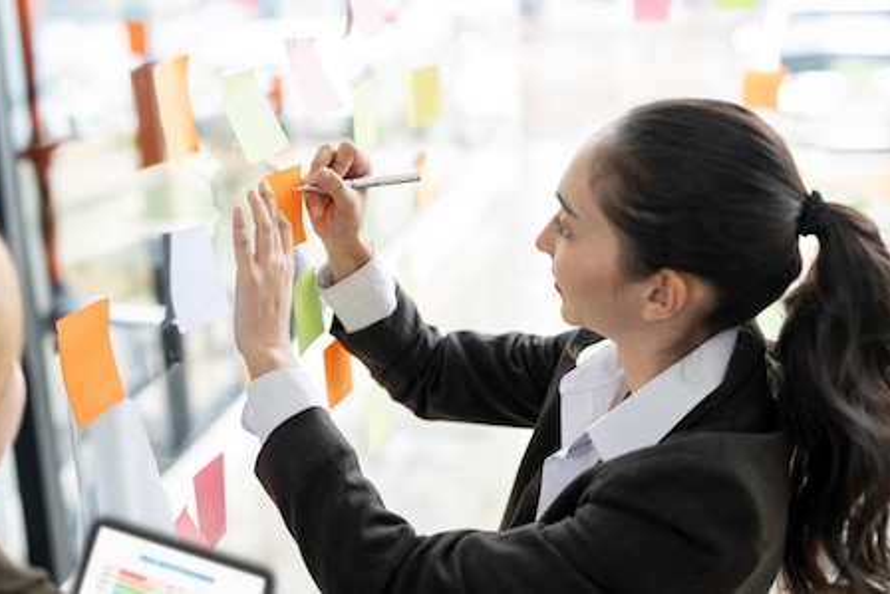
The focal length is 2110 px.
Please give distance of the pen at (366, 181) from the orange sticky note at (90, 362). Measure in m. Number only.

0.27

How far does the camera sit from the green sticky note at (253, 118) in m? Number only.

1.74

Camera-to-pen at (366, 181) range in m? Number only.

1.69

how far is it the white sticky note at (193, 279) to the green sticky note at (253, 118)
Measure in m. Number only.

0.15

Camera distance of the orange sticky note at (90, 362) in m? Number only.

1.59

From where this photo was taken, how far away is the white sticky note at (193, 279) in m? Number only.

1.68

